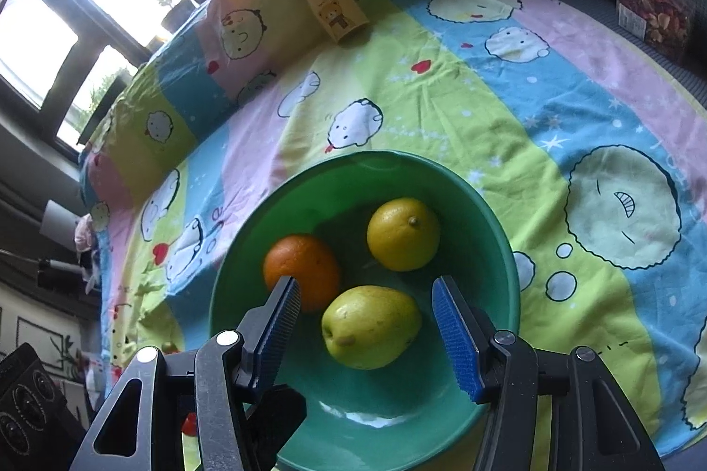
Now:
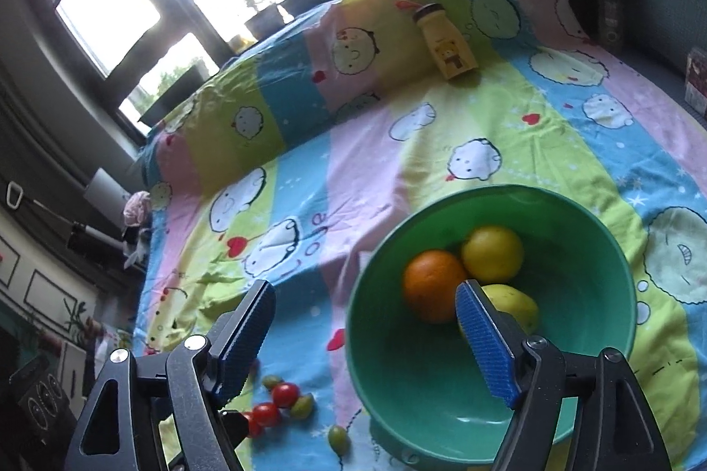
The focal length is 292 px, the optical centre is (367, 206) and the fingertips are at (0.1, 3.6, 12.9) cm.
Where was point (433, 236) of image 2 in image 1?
[294, 219]
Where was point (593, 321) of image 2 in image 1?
[488, 305]
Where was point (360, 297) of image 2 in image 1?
[220, 294]
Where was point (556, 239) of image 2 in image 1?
[434, 206]
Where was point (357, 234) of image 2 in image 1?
[239, 226]
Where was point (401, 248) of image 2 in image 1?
[260, 236]
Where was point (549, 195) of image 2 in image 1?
[403, 157]
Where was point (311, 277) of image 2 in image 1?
[208, 276]
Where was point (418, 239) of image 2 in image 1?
[276, 225]
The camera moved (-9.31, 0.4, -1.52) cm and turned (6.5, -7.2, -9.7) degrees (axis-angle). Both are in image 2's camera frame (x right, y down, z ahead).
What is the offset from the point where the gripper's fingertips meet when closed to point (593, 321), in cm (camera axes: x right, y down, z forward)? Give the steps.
Same point in image 1: (488, 305)
Lens distortion: too large to triangulate
Estimated depth ≈ 16.2 cm
Right of the camera ≈ 17.5 cm
Down from the camera ≈ 8.9 cm
From the fingertips = (right, down, depth) - fingertips = (17.5, 8.9, 16.2) - (0.1, 3.6, 12.9) = (17.4, 5.3, 3.3) cm
Between the fingers? no
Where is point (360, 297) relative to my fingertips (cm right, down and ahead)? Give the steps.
Same point in image 1: (220, 294)
Lens distortion: too large to triangulate
Estimated depth ≈ 21.6 cm
Right of the camera ≈ -0.5 cm
Down from the camera ≈ 6.9 cm
From the fingertips = (right, down, depth) - fingertips = (-0.5, 6.9, 21.6) - (0.1, 3.6, 12.9) = (-0.6, 3.3, 8.7) cm
Between the fingers? no
